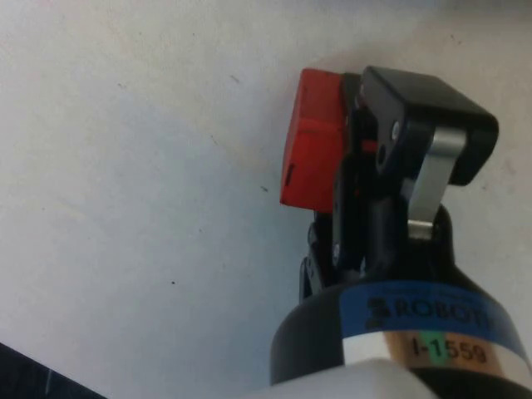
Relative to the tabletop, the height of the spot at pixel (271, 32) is 0.0cm.
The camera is 23.1cm above the tabletop.
